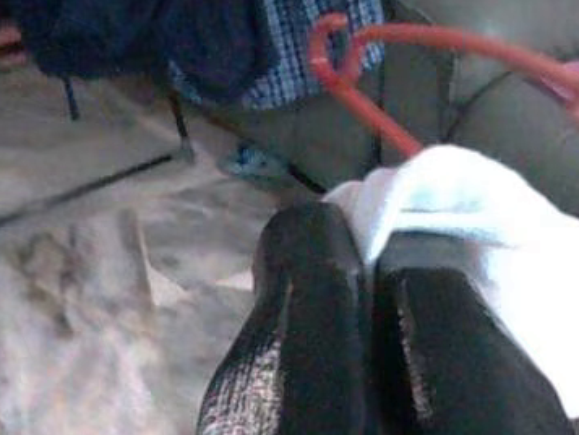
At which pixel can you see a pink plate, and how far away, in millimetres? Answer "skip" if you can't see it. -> skip
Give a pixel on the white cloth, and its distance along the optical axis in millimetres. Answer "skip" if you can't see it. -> (500,252), 93 mm
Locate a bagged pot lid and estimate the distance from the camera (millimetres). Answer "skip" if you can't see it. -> skip
